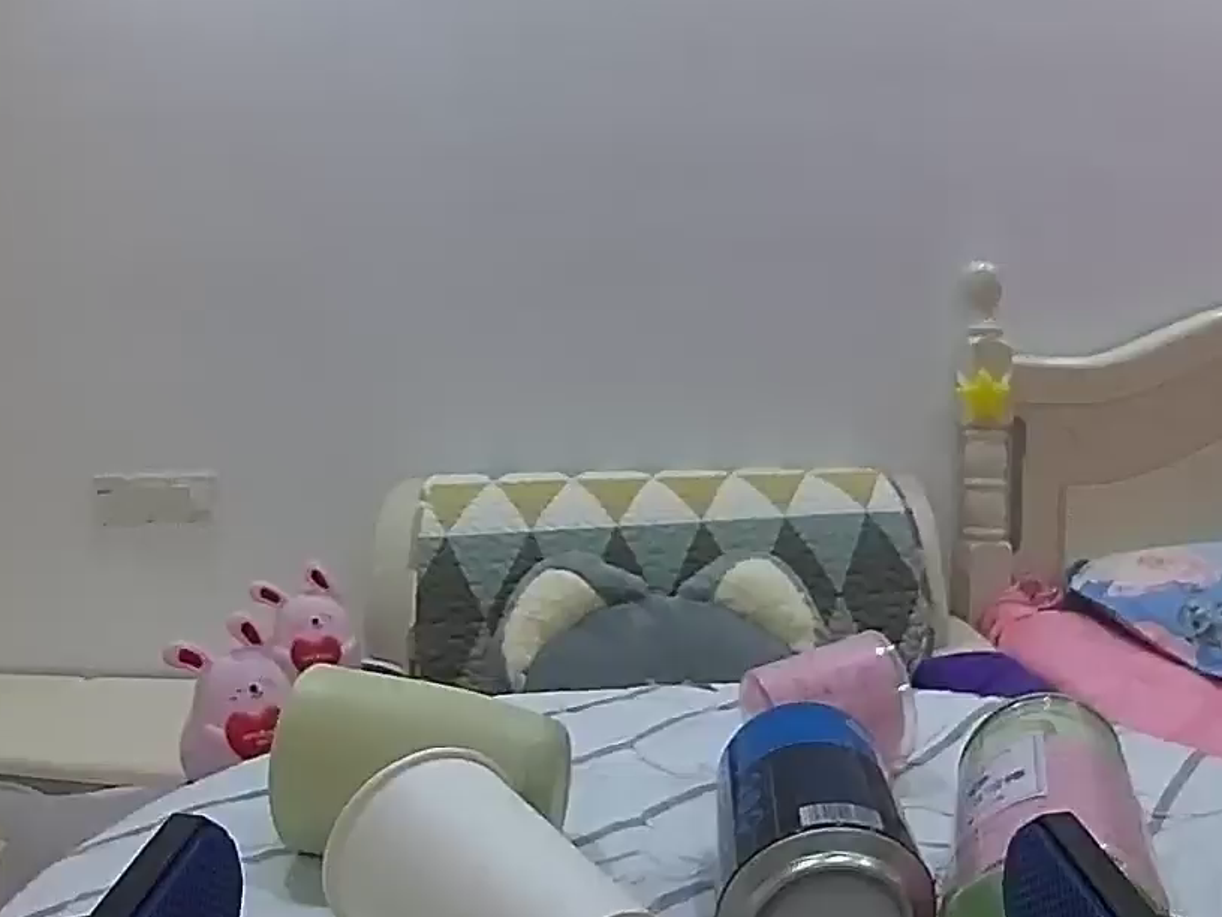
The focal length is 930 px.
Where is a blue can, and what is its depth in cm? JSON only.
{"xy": [824, 916], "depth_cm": 24.0}
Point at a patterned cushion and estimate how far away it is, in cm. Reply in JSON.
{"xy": [840, 523], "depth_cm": 117.9}
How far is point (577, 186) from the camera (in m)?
1.254
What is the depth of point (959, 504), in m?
1.308
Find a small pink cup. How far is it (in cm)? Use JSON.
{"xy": [857, 673], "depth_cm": 41.1}
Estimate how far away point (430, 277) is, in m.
1.281
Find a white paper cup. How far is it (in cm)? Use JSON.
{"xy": [441, 862], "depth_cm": 23.7}
